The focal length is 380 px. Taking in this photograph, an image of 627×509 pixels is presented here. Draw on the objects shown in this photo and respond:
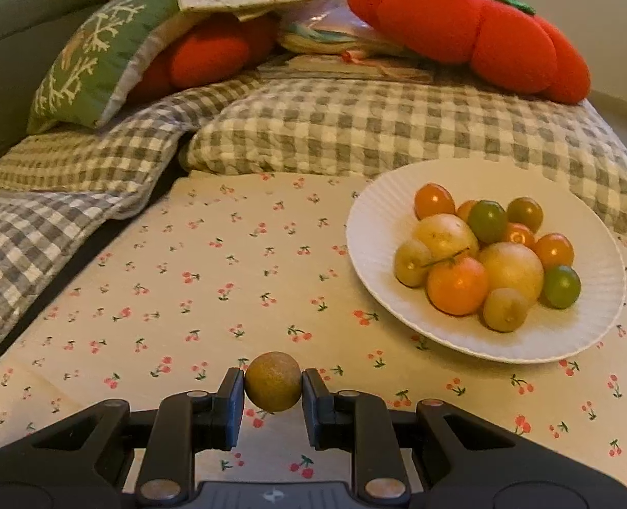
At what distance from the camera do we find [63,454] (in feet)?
0.18

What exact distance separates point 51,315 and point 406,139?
381mm

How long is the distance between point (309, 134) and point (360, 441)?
35.8 cm

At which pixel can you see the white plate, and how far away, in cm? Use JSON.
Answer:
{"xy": [382, 208], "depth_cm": 29.0}

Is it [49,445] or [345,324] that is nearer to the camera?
[49,445]

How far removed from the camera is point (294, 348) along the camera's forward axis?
0.24 meters

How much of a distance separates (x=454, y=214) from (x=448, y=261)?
0.08 metres

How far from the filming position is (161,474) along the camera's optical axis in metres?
0.06

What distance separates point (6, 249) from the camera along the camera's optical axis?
295mm

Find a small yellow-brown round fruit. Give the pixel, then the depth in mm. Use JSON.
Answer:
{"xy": [274, 389], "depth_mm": 127}

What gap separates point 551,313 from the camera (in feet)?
0.69

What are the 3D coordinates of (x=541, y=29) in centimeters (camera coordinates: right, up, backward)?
(28.9, 28.3, -34.7)

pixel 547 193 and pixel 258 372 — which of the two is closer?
pixel 258 372

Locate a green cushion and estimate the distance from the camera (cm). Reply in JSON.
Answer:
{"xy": [96, 64], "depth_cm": 42.1}

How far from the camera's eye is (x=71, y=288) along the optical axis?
1.047 ft

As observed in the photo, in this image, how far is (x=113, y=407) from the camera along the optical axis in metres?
0.08

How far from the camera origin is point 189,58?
52.2cm

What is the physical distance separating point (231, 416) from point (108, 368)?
20.2 centimetres

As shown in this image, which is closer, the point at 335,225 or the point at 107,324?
the point at 107,324

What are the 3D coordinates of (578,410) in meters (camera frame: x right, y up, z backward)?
(0.171, -0.091, -0.182)
